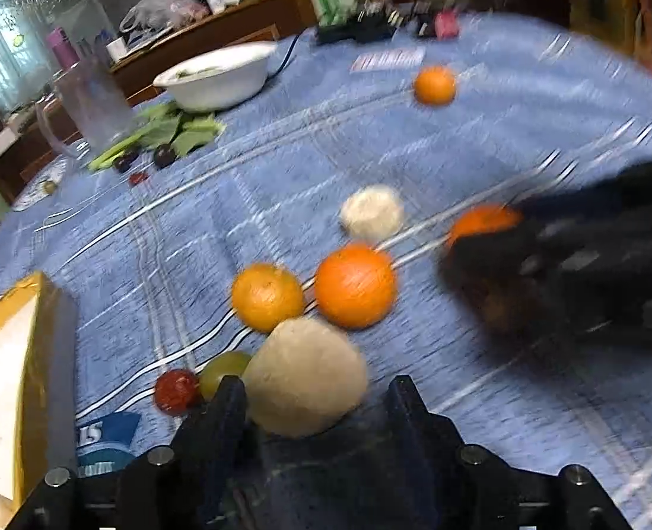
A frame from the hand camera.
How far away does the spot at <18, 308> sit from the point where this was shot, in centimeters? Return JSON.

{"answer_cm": 19.5}

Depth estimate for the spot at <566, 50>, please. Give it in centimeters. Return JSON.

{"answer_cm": 29.5}

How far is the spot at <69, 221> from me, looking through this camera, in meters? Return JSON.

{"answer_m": 0.328}

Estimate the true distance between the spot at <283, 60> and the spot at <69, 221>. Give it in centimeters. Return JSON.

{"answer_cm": 36.3}

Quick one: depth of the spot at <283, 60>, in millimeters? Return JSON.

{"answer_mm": 472}

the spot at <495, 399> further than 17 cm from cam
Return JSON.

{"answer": false}

